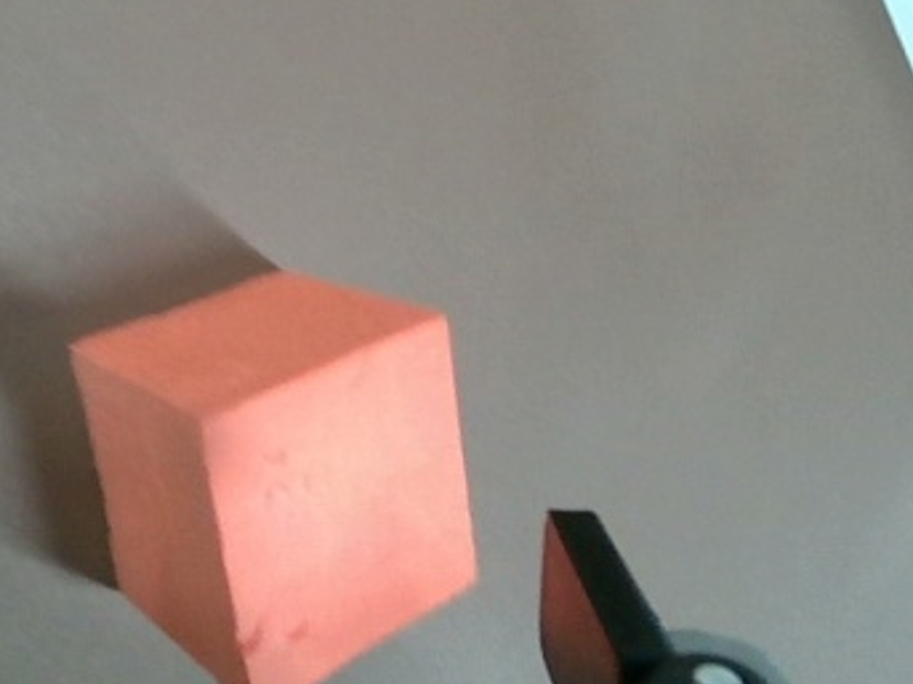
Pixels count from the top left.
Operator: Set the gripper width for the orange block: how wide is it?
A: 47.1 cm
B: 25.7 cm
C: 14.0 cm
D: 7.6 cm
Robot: D
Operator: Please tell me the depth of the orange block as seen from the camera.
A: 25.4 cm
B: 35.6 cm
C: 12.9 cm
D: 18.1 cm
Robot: D
